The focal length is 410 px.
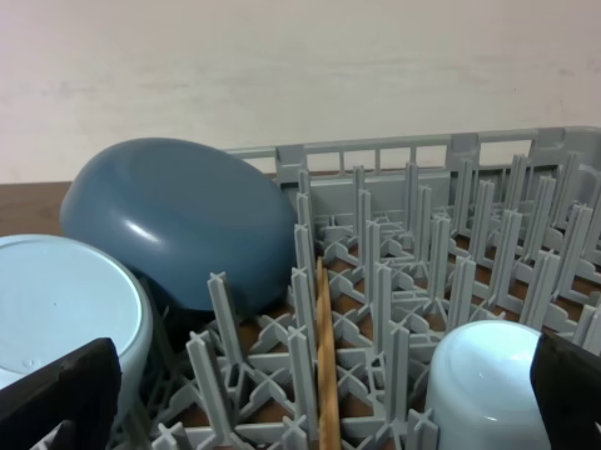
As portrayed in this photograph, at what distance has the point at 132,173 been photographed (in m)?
0.315

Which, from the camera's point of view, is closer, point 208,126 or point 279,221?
point 279,221

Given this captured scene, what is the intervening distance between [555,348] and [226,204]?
27.7 cm

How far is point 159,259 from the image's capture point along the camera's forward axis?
279 millimetres

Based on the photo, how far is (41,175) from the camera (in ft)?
2.205

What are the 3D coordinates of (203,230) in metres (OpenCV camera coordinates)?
(-0.069, 0.004, 0.297)

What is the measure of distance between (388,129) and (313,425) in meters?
0.442

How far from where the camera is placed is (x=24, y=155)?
0.658 meters

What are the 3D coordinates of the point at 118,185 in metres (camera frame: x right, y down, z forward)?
(-0.131, -0.028, 0.300)

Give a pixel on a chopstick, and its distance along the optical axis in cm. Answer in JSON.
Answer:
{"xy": [326, 350], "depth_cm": 28.1}

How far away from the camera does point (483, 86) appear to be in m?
0.541

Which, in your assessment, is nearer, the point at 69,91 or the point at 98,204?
the point at 98,204

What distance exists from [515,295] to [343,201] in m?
0.199

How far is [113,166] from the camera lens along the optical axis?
31.6 centimetres

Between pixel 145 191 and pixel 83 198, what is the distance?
0.042 m

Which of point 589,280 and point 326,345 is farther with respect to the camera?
point 589,280

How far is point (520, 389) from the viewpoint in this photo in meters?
0.150

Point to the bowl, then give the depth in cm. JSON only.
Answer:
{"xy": [30, 314], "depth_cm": 19.4}

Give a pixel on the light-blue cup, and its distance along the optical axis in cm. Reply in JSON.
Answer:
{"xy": [492, 380], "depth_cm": 15.5}

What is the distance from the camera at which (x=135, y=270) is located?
27.8 centimetres
